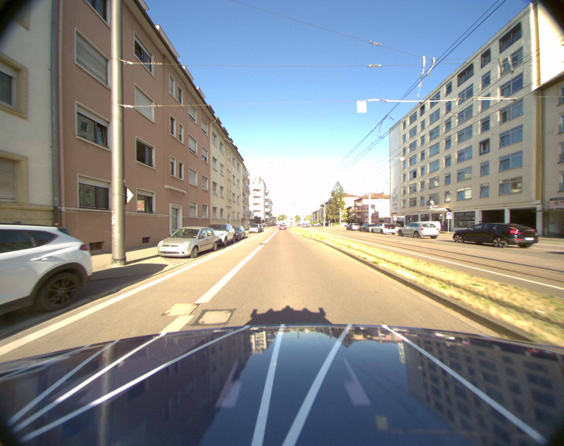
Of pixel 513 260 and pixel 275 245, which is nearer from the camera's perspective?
pixel 513 260

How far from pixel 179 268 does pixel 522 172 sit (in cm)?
3382

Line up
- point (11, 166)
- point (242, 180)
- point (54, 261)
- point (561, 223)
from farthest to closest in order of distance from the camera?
point (242, 180) > point (561, 223) > point (11, 166) > point (54, 261)

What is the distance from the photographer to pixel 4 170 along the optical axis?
638cm

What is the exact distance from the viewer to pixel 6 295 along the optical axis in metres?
3.05

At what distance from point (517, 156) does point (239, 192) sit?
38001mm

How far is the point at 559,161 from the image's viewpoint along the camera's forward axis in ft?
62.1

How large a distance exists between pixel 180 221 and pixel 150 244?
3985mm

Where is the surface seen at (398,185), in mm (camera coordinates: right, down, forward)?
(26611, -9123, 45654)

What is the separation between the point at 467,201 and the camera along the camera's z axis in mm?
27903

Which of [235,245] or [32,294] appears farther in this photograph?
[235,245]

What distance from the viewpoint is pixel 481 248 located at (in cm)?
1380

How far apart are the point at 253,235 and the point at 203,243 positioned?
54.8ft

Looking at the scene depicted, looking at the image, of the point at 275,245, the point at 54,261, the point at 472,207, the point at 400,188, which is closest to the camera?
the point at 54,261

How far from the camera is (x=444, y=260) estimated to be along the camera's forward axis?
29.3 feet

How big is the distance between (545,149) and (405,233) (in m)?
15.7

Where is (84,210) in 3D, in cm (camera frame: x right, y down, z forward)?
(-897, -66, 896)

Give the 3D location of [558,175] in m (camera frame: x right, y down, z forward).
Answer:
(26.41, -4.74, 18.96)

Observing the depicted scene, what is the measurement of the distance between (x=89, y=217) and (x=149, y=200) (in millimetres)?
4556

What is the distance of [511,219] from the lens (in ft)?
87.8

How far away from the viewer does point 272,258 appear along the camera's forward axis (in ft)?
31.7

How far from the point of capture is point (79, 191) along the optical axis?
9004 millimetres

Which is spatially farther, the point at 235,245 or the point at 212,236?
the point at 235,245
